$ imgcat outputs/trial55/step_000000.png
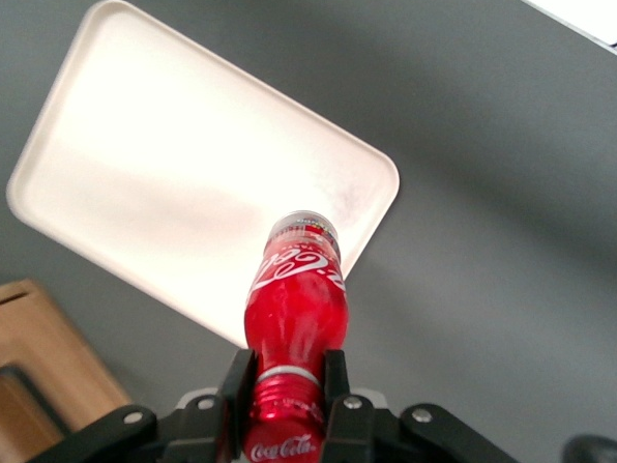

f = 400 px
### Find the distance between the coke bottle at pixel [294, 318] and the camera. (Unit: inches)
6.0

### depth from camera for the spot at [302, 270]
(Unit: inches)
6.9

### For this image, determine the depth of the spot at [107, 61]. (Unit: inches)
17.1

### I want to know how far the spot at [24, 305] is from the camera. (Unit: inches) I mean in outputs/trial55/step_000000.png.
17.2

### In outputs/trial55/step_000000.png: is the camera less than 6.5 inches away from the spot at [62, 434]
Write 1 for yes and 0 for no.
0

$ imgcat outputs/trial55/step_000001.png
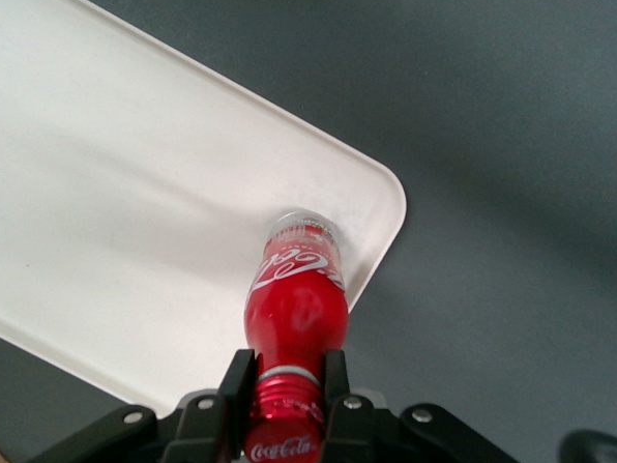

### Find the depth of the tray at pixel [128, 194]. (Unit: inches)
12.0

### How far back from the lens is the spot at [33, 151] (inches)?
11.9

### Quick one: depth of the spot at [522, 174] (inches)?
11.5

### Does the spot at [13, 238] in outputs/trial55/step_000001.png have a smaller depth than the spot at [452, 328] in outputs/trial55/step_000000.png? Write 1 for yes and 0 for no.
1

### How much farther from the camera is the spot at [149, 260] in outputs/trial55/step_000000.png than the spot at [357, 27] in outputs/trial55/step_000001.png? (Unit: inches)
7.1

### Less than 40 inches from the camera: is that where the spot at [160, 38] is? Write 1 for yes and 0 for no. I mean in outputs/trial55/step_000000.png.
1

